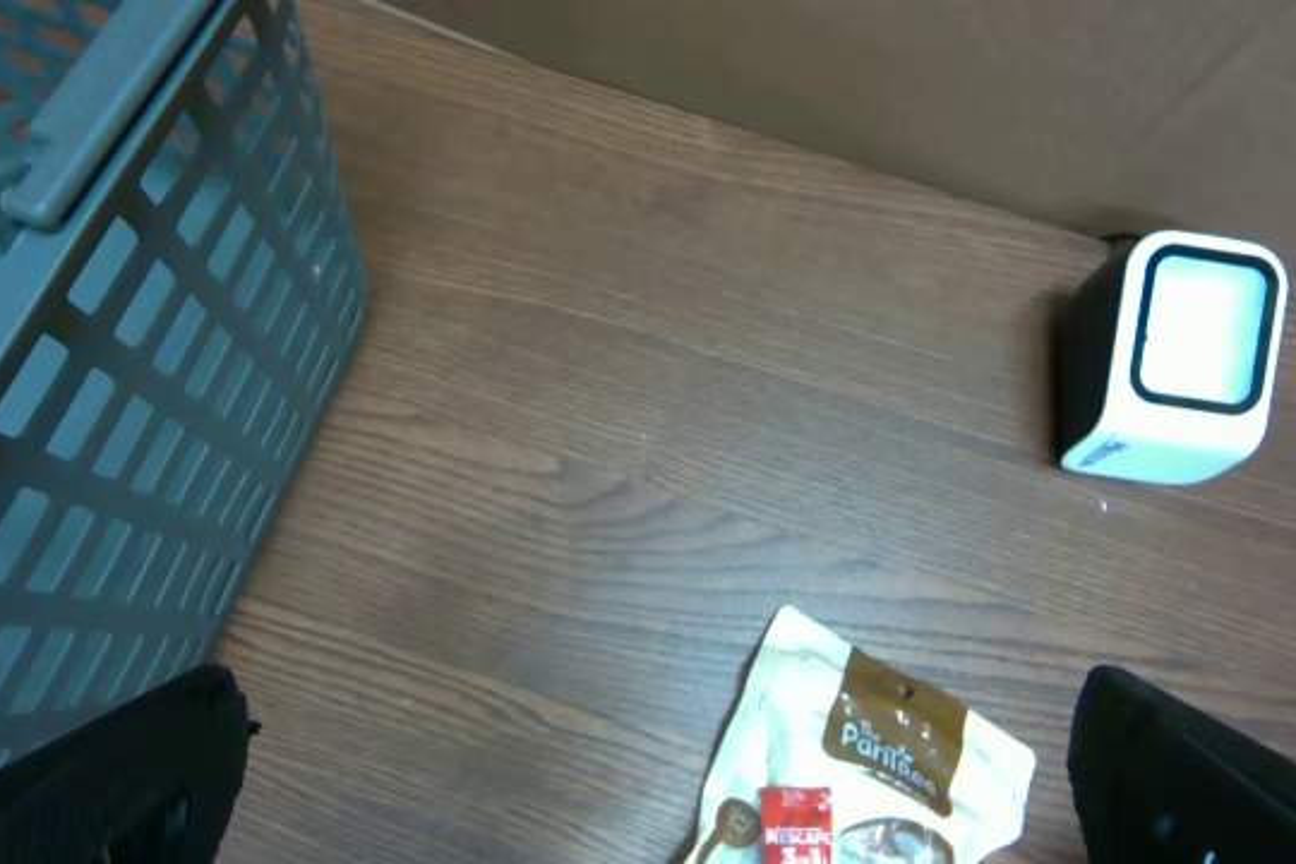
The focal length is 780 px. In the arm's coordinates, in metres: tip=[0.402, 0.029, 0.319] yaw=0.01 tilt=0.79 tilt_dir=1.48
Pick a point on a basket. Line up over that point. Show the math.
Basket: pixel (121, 262)
Going straight down, the gripper lands at: (582, 702)
Offset right in the image ≈ -0.136 m
Offset up in the image ≈ 0.114 m
Image right, in the arm's axes = (cos(yaw), sin(yaw)) = (cos(0.01), sin(0.01)) = (1.000, 0.010)
Image up, in the arm's axes = (-sin(yaw), cos(yaw)) = (-0.010, 1.000)
Move = offset right × image right + offset up × image up = -0.136 × (1.000, 0.010) + 0.114 × (-0.010, 1.000) = (-0.137, 0.113) m
Goal = tip + move = (0.402, 0.029) + (-0.137, 0.113) = (0.265, 0.142) m
Distance to move = √((-0.137)² + 0.113²) = 0.178 m
Lined up before moving (within 0.02 m)? 0.178 ≥ 0.02, so no
